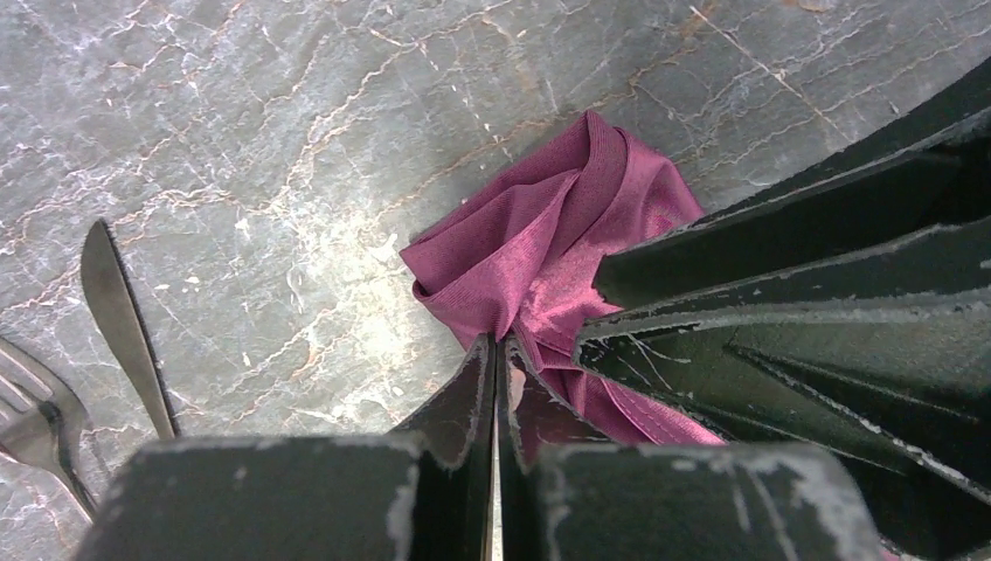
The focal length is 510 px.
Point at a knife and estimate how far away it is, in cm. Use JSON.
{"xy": [108, 292], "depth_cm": 16.6}
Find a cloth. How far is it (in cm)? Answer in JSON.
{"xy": [593, 195], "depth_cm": 14.6}
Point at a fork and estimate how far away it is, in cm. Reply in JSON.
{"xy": [42, 411], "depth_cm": 17.7}
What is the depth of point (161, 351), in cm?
17.3
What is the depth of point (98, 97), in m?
0.151
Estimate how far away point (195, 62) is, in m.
0.150
